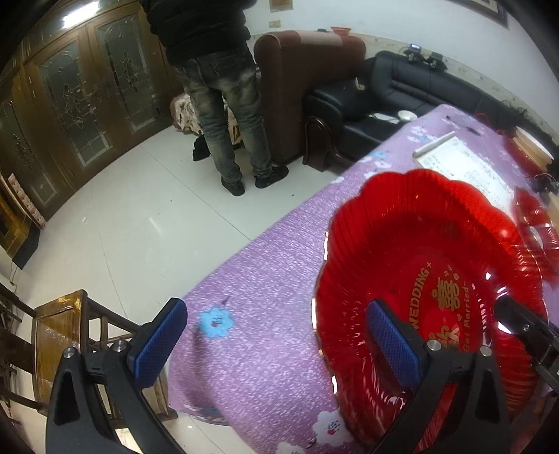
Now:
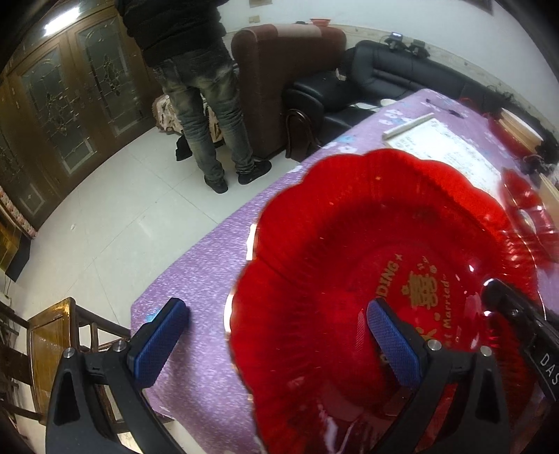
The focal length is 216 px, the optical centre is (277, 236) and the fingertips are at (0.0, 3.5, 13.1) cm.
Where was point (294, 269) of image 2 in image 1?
[350, 271]
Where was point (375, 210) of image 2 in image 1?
[412, 222]
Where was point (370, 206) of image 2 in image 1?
[407, 219]
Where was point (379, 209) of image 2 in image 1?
[415, 221]
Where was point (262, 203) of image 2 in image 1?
[313, 210]
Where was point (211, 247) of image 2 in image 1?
[267, 248]
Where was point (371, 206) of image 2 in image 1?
[408, 219]
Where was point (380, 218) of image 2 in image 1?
[416, 230]
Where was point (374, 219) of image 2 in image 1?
[410, 230]
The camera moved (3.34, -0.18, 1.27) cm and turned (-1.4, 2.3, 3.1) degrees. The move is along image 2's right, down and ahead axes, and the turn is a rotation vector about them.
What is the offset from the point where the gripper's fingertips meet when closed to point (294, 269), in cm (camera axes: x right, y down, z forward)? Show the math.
Match in image 1: (350, 271)
Lens distortion: too large to triangulate
Depth by eye ≈ 11.1 cm
Right of the camera = (x − centre x) × depth / focal length = (294 − 277) × 11.1 / 216 = 0.9 cm
Down from the camera = (y − centre y) × depth / focal length = (269 − 236) × 11.1 / 216 = 1.7 cm
From the fingertips = (right, down, depth) − fingertips = (0.9, 1.7, 11.1) − (0.0, 3.5, 13.1) = (0.9, -1.8, -2.0) cm
Between the fingers? no
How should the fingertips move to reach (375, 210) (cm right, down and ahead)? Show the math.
Match in image 1: (412, 222)
Lens distortion: too large to triangulate
Depth by eye ≈ 13.7 cm
Right of the camera ≈ 6.8 cm
Down from the camera ≈ -1.8 cm
From the fingertips = (right, down, depth) − fingertips = (6.8, -1.8, 13.7) − (0.0, 3.5, 13.1) = (6.8, -5.3, 0.6) cm
Between the fingers? no
